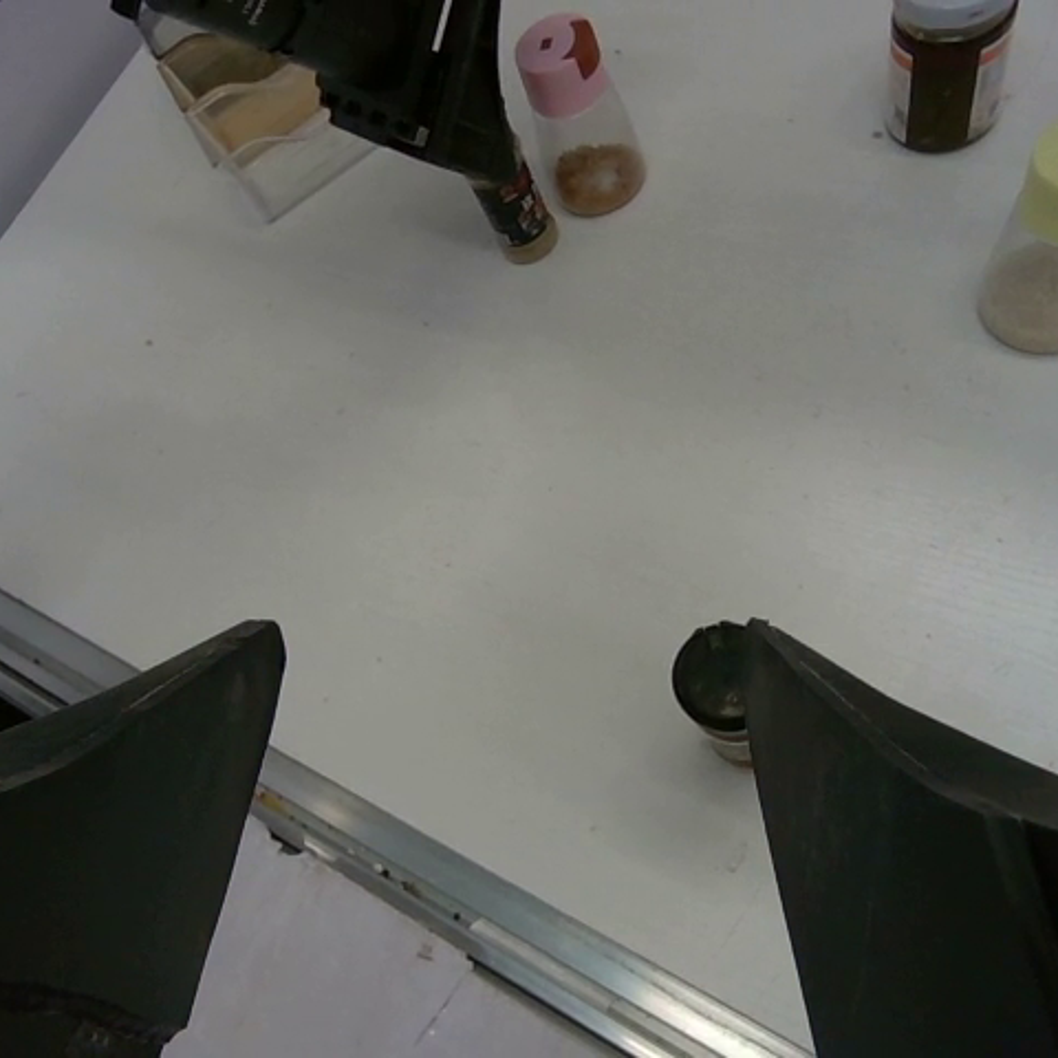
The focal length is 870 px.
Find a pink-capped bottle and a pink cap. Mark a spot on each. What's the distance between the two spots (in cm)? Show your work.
Pink-capped bottle: at (591, 153), depth ≈ 52.6 cm
Pink cap: at (556, 54), depth ≈ 47.8 cm
Difference in the image plane ≈ 4.1 cm
Depth difference = 52.6 - 47.8 = 4.8 cm
Distance = √(difference in the image plane² + depth difference²) = √(4.1² + 4.8²) = 6.3 cm
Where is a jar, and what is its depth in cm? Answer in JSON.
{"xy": [1056, 274], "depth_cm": 39.1}
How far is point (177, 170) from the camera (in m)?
0.73
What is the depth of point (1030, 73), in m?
0.51
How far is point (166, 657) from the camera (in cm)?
53.3
